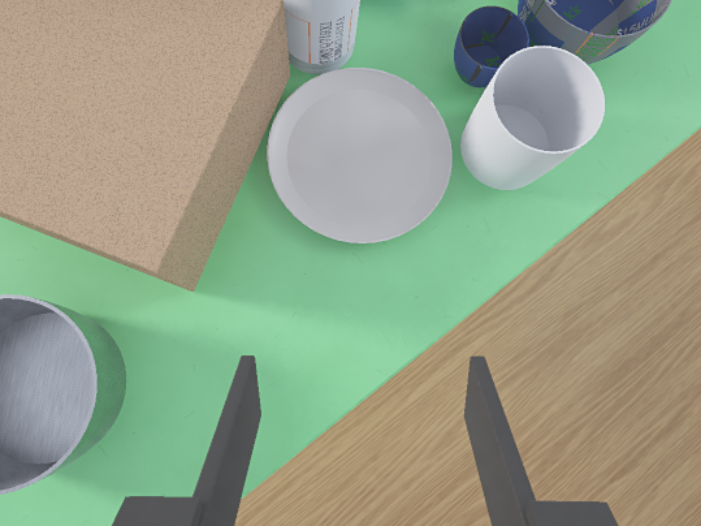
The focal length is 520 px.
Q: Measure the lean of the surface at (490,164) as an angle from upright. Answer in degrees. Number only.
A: 2
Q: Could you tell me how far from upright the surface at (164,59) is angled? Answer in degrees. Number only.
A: 90
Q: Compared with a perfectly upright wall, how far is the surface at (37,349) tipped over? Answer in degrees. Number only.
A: 90
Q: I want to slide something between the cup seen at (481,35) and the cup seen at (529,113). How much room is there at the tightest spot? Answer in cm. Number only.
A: 0.9
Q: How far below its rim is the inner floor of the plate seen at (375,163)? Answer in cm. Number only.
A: 0.8
